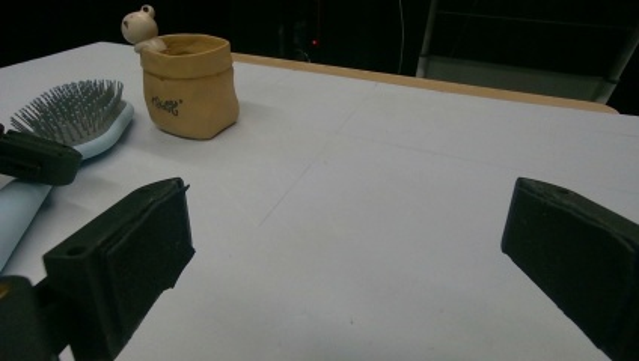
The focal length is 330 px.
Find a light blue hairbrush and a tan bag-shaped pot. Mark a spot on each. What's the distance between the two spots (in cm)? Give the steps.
Light blue hairbrush: at (79, 116), depth ~ 28.1 cm
Tan bag-shaped pot: at (189, 86), depth ~ 26.9 cm
Offset across the image ~ 10.3 cm
Depth offset = 28.1 - 26.9 = 1.2 cm
Distance = sqrt(offset across the image**2 + depth offset**2) = sqrt(10.3**2 + 1.2**2) = 10.4 cm
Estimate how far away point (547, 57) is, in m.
1.409
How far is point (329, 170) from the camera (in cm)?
26.2
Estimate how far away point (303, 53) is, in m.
1.971
